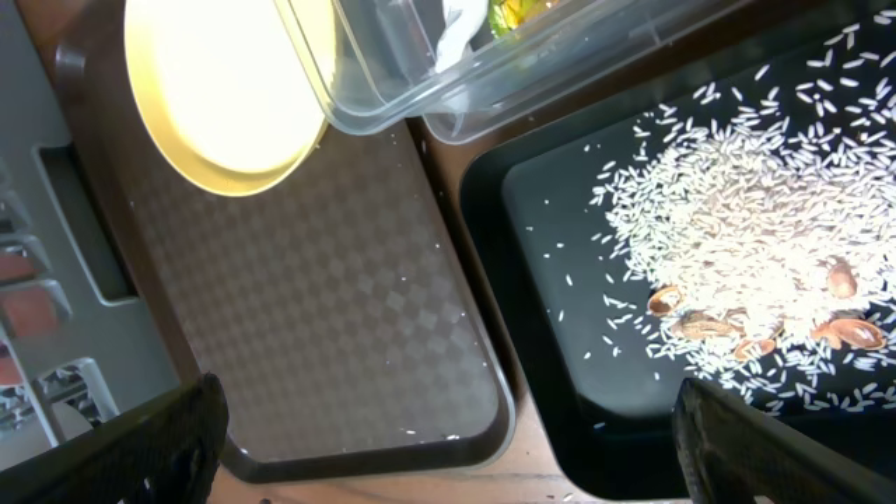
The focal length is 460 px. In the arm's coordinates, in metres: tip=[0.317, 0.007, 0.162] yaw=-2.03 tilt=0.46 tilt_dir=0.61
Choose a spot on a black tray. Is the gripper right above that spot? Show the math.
Black tray: at (529, 177)
Spot straight below the gripper: (568, 255)
Error right in the image: about -0.022 m
Error up in the image: about 0.040 m
Image right, in the arm's axes = (cos(yaw), sin(yaw)) = (cos(-2.03), sin(-2.03)) = (-0.443, -0.896)
Image up, in the arm's axes = (-sin(yaw), cos(yaw)) = (0.896, -0.443)
Move = error right * image right + error up * image up = -0.022 * (-0.443, -0.896) + 0.040 * (0.896, -0.443) = (0.046, 0.002) m
New position = tip + move = (0.317, 0.007) + (0.046, 0.002) = (0.363, 0.009) m
Distance to move = sqrt(0.046^2 + 0.002^2) = 0.046 m
Lined up (within 0.02 m)? 0.046 >= 0.02, so no
